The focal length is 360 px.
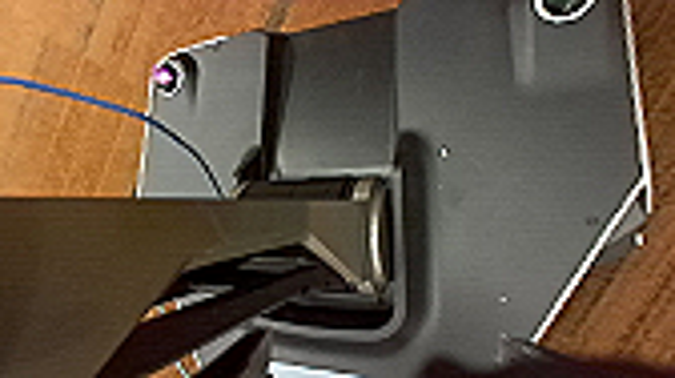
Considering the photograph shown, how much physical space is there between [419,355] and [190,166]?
1.301ft

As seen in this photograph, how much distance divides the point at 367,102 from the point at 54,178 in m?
1.106

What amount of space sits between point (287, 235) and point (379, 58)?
0.320 meters

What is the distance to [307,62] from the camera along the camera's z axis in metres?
0.522

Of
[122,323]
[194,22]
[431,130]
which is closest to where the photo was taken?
[122,323]

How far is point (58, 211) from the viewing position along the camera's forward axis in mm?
110

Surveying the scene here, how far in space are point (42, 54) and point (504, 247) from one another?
56.94 inches

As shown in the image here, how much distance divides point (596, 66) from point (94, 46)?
48.13 inches

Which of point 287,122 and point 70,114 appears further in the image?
point 70,114

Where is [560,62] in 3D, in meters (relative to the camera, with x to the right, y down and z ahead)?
(0.225, -0.127, 0.364)

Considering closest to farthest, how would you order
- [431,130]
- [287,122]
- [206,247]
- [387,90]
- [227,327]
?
[206,247] < [227,327] < [431,130] < [387,90] < [287,122]

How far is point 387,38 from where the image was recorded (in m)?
0.463

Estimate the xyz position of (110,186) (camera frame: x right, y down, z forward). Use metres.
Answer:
(-0.628, -0.005, 1.007)

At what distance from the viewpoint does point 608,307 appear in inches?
22.00

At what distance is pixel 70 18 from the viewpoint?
110.0 cm

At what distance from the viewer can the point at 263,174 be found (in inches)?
19.58

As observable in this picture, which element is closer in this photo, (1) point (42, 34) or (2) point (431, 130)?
(2) point (431, 130)

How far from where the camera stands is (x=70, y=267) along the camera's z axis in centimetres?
11.1

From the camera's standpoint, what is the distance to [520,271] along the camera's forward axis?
353 mm

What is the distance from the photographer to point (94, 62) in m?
1.051

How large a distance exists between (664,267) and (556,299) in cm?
34.5

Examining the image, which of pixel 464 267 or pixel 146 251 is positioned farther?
pixel 464 267

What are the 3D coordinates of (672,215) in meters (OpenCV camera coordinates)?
(0.503, 0.039, 0.542)
